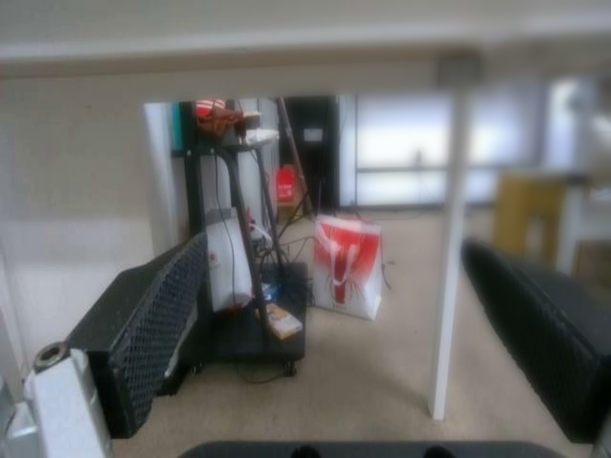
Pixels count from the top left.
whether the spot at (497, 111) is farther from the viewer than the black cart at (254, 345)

yes

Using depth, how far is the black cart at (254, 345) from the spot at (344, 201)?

About 2.09 m.

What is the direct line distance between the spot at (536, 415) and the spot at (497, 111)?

Roughly 2.56 m in a straight line.

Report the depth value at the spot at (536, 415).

Estimated at 0.91 m.

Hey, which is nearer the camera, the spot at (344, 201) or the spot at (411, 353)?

The closer one is the spot at (411, 353).

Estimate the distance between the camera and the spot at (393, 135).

Looks like 2.92 m.

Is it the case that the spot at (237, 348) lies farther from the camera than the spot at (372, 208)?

no

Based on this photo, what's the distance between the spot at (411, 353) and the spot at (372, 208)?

Somewhere around 1.98 m.

